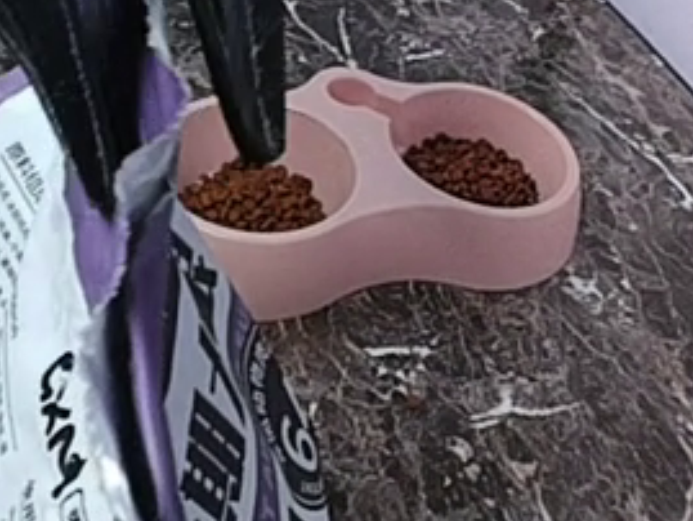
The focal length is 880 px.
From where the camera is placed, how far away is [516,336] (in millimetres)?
529

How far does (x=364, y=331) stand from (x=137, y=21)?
37.6 cm

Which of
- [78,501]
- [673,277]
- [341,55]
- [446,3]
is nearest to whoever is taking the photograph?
[78,501]

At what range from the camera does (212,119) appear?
560 millimetres

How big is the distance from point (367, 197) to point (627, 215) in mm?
225

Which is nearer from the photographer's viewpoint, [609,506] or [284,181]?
[609,506]

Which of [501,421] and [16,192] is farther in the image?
[501,421]

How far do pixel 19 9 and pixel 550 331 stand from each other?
44.9 cm

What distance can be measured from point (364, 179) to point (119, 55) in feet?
1.268

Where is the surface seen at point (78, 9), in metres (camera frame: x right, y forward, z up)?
(-0.044, 0.140, 0.042)

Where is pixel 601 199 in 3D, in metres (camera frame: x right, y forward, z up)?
(0.189, 0.638, 0.043)

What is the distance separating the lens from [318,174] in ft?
1.871

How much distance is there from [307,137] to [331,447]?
0.209 m

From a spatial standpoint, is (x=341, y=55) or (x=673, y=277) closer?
(x=673, y=277)

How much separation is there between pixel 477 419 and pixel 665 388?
5.12 inches

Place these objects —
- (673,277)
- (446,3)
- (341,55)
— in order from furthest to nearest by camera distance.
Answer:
1. (446,3)
2. (341,55)
3. (673,277)

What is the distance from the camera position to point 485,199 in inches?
22.48

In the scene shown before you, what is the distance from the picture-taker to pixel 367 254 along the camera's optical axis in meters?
0.519

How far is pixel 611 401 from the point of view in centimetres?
50.7

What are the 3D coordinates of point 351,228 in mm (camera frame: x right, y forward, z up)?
(3, 503, 18)

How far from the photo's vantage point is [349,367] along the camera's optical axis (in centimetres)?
49.2

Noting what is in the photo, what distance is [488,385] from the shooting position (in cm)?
49.9

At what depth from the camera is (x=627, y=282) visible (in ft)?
1.904
